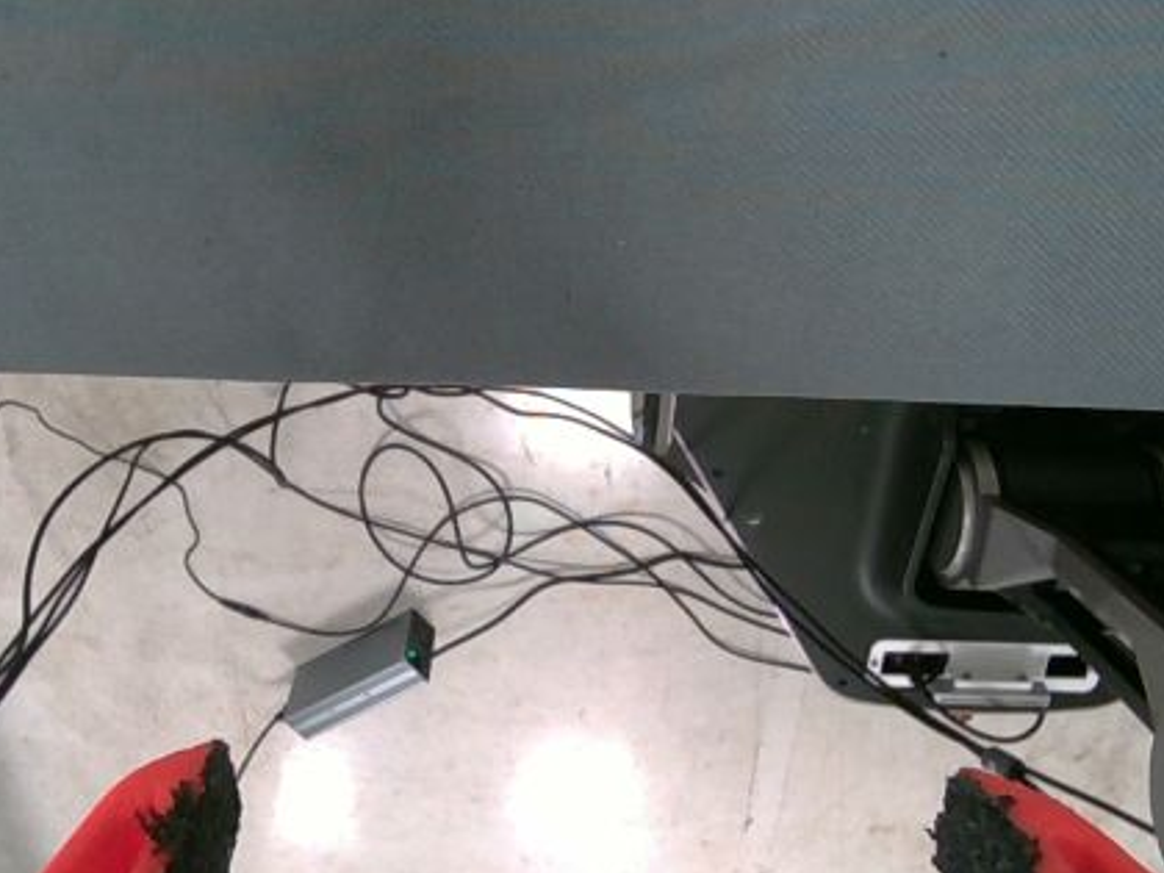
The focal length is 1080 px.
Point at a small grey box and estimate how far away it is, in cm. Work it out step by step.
Pixel: (358, 677)
Endpoints: (277, 716), (434, 634)
Size in pixels = √((434 - 277)² + (716 - 634)²) = 177 px
Actual size ≈ 23.5 cm
Depth = focal length · actual size / size in pixels = 1080 · 23.5 / 177 = 143.4 cm
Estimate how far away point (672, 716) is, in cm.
151.8
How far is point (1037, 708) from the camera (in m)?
1.00
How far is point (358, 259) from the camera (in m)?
0.20
